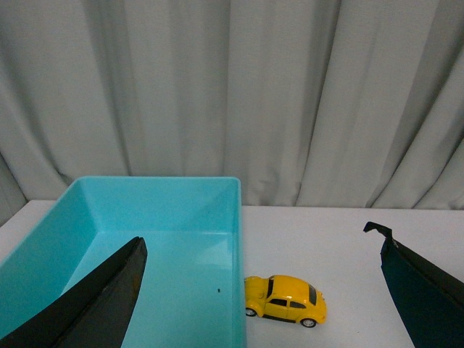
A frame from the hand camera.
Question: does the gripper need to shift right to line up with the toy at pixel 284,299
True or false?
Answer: true

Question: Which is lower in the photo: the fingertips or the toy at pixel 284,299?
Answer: The toy at pixel 284,299.

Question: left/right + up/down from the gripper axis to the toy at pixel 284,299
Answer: 5 cm right and 22 cm down.

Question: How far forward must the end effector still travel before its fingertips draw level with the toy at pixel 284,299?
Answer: 14 cm forward.

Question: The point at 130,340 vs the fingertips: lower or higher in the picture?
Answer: Lower.

